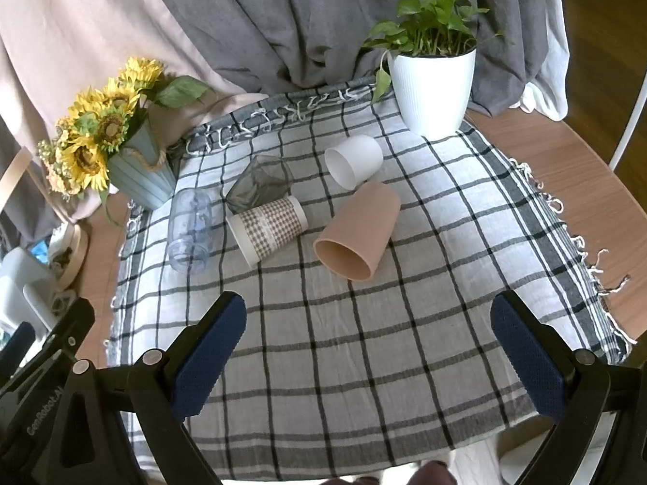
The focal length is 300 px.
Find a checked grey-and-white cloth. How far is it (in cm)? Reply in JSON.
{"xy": [340, 378], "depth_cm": 27.4}
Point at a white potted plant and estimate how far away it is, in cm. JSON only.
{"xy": [431, 46], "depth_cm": 40.7}
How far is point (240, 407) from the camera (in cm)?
25.8
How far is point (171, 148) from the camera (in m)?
0.54
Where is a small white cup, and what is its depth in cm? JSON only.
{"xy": [353, 160], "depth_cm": 39.5}
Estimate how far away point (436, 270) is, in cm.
33.8
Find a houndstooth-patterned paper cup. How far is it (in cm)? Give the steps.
Pixel: (262, 230)
Endpoints: (260, 206), (280, 247)
Size in the image = √((280 − 260)² + (247 − 206)²) = 46 px
Real size ≈ 5.7 cm
Depth = focal length × real size ÷ size in the image = 300 × 5.7 ÷ 46 = 37.2 cm
